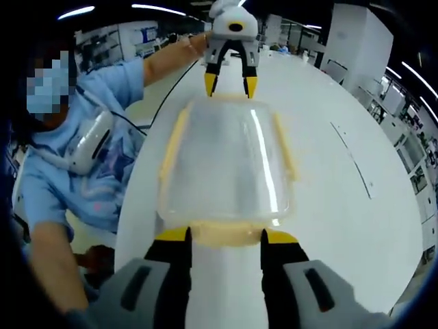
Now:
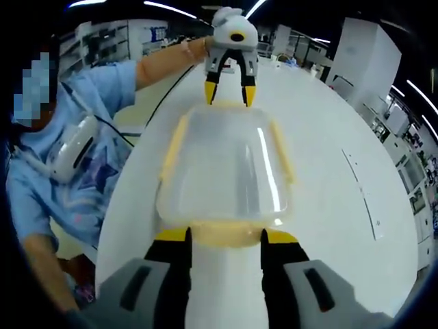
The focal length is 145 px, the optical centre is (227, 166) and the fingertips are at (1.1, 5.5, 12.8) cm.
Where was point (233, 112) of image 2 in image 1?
[233, 104]
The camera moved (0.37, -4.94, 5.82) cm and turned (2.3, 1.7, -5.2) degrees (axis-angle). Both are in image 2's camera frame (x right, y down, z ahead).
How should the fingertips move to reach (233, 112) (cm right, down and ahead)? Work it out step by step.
Same point in image 1: (233, 104)
Lens distortion: small
Corrected for the turn = (233, 104) rotated by (-2.3, -1.7, 5.2) degrees = (234, 111)
Shift in x = 234 - 233 = 1 px, too small to triangulate
Depth by eye ≈ 26.7 cm
Right of the camera ≈ 1.1 cm
Down from the camera ≈ -10.6 cm
Offset = (right, down, depth) - fingertips = (1.1, -10.6, 26.7) - (1.1, 5.5, 12.8) = (0.0, -16.1, 13.9) cm
Between the fingers? no
